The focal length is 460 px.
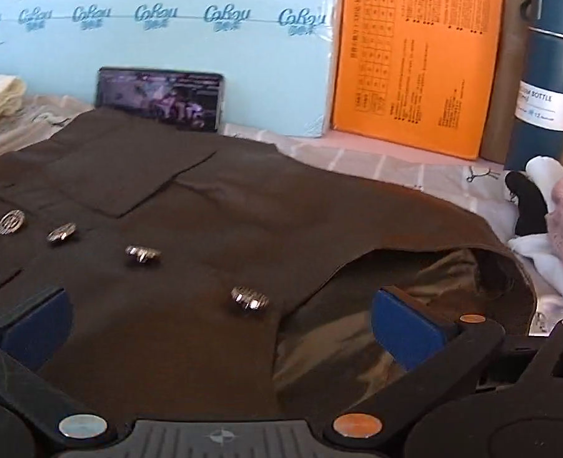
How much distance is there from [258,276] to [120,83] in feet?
1.24

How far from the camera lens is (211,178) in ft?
1.22

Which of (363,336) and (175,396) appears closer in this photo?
(175,396)

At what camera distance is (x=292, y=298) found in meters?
0.25

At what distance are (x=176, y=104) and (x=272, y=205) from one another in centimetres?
25.9

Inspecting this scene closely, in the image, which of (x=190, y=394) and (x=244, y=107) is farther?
(x=244, y=107)

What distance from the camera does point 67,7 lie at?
0.50 metres

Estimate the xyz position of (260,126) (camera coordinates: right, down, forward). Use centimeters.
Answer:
(-2.5, -12.4, 55.6)

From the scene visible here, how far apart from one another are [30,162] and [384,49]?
0.42m

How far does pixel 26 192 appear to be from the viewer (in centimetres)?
33.7

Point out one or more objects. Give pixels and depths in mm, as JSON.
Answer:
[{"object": "orange card", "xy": [416, 32], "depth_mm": 508}, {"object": "phone", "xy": [160, 97], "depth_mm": 530}, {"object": "blue bottle", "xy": [547, 76], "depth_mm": 403}]

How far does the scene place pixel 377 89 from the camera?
0.56 metres

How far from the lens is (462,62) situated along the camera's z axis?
0.50 m

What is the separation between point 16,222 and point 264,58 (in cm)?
34.2

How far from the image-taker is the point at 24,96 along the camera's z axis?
55.0 centimetres

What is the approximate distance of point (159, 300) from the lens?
229mm

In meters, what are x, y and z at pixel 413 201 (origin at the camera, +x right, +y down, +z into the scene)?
(0.093, -0.018, 0.321)

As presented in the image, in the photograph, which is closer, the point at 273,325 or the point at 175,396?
the point at 175,396
